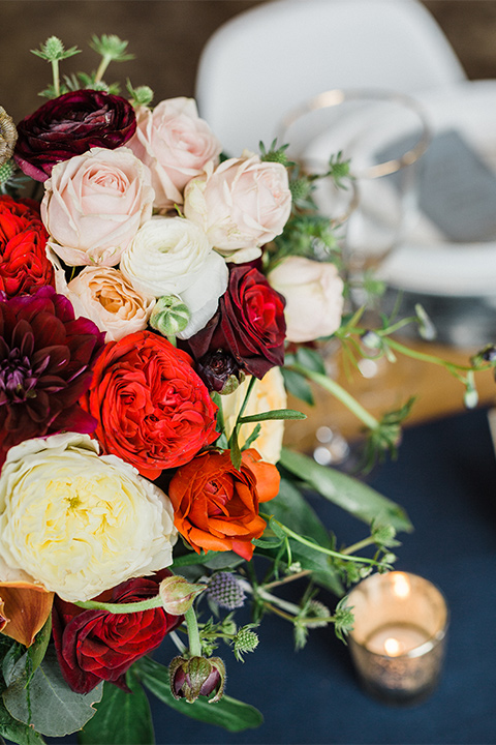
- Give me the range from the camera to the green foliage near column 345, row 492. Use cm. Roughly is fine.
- That's 61 centimeters.
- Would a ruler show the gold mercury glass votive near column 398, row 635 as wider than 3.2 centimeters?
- Yes.
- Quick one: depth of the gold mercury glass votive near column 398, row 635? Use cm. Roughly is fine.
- Looks like 62 centimeters.
